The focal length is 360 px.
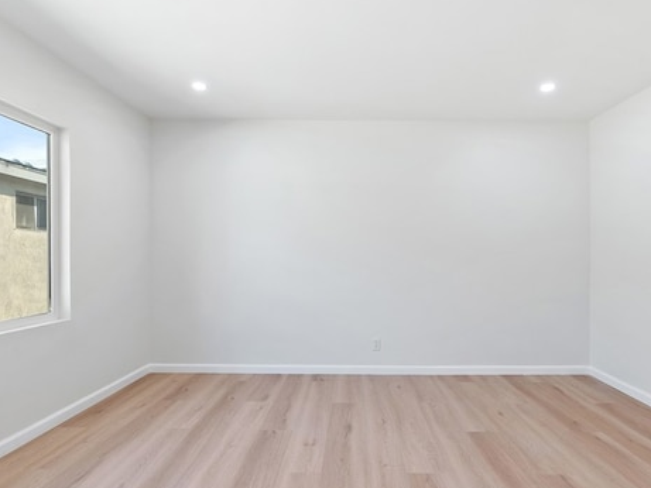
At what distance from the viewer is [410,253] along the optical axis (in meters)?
3.73

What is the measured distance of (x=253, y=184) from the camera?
390 cm

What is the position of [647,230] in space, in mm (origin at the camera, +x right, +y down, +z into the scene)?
(2756, -115, 2799)

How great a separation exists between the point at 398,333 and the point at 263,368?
4.85ft

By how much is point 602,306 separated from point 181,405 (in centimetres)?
405

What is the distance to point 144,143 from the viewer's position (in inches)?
155

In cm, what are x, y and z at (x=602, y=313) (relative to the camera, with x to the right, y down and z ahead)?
(281, 71, 334)

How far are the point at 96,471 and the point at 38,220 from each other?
1812 millimetres

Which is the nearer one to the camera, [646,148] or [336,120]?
[646,148]

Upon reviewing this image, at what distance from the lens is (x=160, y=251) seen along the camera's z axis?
396 centimetres

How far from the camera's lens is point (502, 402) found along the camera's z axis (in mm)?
2867

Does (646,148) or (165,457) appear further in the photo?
(646,148)

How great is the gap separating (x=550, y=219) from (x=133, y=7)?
3.90m

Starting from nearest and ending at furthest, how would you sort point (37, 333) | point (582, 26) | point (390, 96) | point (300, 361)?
point (582, 26)
point (37, 333)
point (390, 96)
point (300, 361)

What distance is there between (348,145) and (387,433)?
2.76 metres

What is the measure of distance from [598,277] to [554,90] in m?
1.91

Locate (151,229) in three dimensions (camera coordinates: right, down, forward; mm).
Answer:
(-1806, -147, 3983)

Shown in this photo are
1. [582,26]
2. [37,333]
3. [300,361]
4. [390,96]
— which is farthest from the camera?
[300,361]

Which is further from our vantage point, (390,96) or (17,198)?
(390,96)

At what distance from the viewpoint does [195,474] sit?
2.04 metres

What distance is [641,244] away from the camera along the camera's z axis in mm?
2859

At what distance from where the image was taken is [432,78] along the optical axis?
2.81 meters

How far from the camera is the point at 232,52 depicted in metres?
2.62
